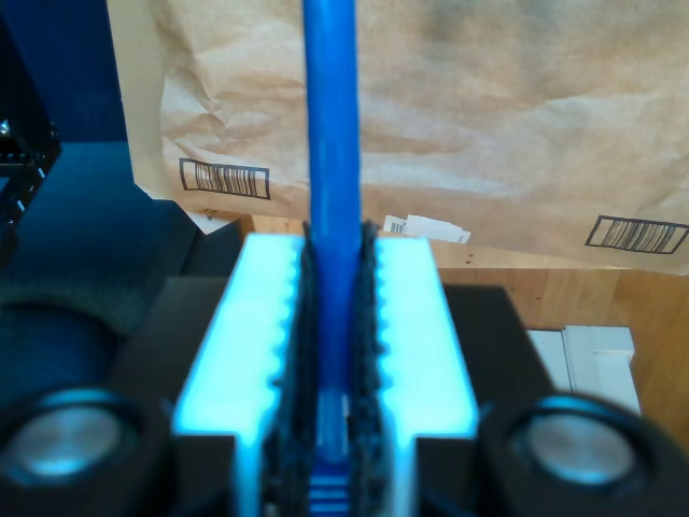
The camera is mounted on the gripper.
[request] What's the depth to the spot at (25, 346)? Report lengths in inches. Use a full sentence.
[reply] The spot at (25, 346) lies at roughly 36.4 inches from the camera.
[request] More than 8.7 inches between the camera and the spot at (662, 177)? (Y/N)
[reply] Y
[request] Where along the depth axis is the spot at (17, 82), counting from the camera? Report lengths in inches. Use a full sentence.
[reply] From the look of it, the spot at (17, 82) is 22.1 inches from the camera.
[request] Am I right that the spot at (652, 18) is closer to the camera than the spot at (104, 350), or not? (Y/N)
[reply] Y
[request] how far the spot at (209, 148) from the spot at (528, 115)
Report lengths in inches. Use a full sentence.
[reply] The distance from the spot at (209, 148) to the spot at (528, 115) is 10.2 inches.
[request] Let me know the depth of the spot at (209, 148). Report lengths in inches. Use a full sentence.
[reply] The estimated depth of the spot at (209, 148) from the camera is 21.4 inches.
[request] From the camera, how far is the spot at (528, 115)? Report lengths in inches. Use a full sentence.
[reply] The spot at (528, 115) is at a depth of 20.5 inches.
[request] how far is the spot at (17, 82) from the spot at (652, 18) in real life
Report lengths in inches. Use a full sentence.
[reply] The Euclidean distance from the spot at (652, 18) to the spot at (17, 82) measures 19.9 inches.
